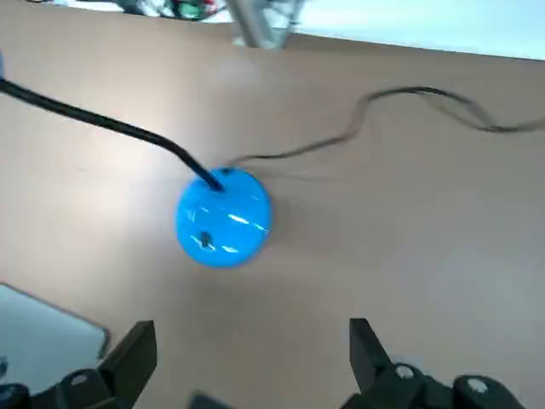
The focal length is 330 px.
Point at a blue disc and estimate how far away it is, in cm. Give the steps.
Location: (222, 226)
Endpoints: (223, 169), (223, 266)
Size in the image = 266 - 169 = 97 px
True size ~ 12.7 cm
Distance from the camera = focal length * true size / size in the image = 330 * 12.7 / 97 = 43.2 cm
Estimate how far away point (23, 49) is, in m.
0.607
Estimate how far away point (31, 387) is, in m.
0.450
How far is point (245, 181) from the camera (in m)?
0.429
